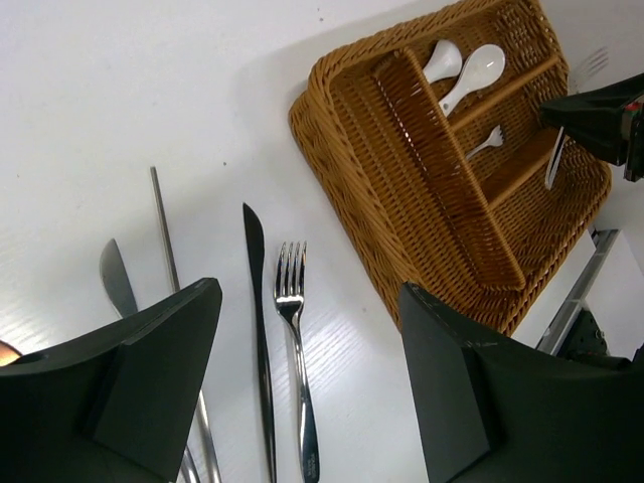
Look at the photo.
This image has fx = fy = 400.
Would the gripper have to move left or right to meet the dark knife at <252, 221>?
Left!

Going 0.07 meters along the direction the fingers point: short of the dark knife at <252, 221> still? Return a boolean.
true

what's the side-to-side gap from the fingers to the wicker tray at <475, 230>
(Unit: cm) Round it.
It comes to 16 centimeters to the right.

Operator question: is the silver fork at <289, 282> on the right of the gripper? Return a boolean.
false

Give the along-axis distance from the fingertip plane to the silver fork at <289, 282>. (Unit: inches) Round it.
About 4 inches.

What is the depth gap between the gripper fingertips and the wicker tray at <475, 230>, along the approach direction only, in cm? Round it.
About 18 centimeters along the axis.

